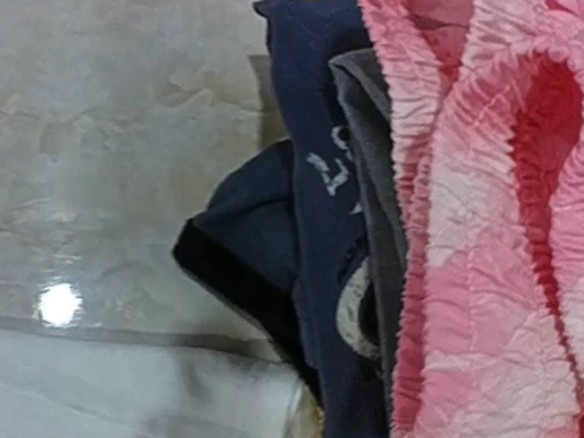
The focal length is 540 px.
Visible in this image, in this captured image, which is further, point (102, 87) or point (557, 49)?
point (102, 87)

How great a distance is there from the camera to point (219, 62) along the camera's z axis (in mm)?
268

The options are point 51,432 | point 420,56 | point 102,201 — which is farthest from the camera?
point 102,201

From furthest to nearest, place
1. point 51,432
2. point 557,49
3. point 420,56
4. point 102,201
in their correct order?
point 102,201, point 51,432, point 420,56, point 557,49

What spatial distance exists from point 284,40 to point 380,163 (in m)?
0.064

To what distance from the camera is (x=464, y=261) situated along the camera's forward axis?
4.55 inches

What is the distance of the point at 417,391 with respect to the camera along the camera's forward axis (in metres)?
0.114

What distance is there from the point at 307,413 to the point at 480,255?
15.4 centimetres

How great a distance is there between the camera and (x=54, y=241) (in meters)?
0.225

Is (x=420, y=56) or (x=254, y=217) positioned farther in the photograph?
(x=254, y=217)

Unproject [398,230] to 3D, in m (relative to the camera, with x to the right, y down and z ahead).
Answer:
(0.033, 0.003, 0.166)

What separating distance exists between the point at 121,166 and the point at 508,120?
178 millimetres

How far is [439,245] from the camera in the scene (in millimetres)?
116

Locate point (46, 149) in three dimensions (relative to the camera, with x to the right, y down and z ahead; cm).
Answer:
(-11.4, -3.3, 23.2)

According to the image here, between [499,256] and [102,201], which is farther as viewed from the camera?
[102,201]

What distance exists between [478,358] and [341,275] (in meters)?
0.071

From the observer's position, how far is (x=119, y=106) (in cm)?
24.7

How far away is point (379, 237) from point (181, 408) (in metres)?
0.122

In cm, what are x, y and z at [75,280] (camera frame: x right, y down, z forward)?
(-9.5, 2.8, 22.4)

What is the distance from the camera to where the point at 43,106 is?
0.774 feet

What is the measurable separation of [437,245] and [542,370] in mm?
37

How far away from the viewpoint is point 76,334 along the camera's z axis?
21.9cm

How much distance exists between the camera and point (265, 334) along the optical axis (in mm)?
244
